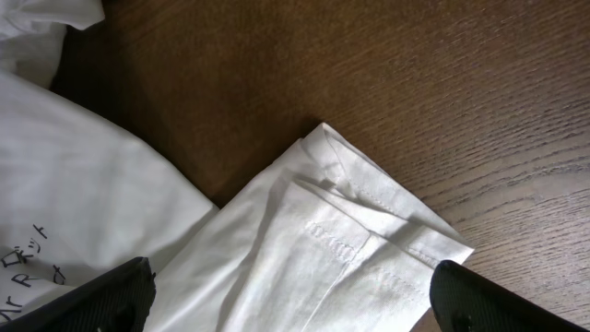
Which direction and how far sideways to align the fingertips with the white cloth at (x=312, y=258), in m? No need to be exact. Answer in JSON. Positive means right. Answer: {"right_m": 0.01}
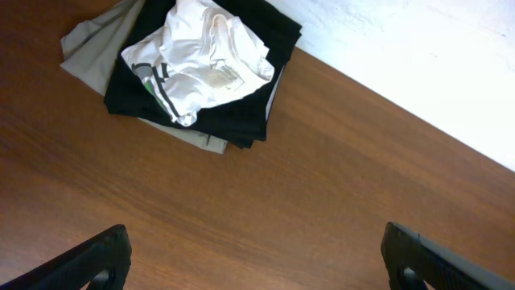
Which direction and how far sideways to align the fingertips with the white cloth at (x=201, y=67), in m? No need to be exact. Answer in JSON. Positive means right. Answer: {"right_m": -0.09}
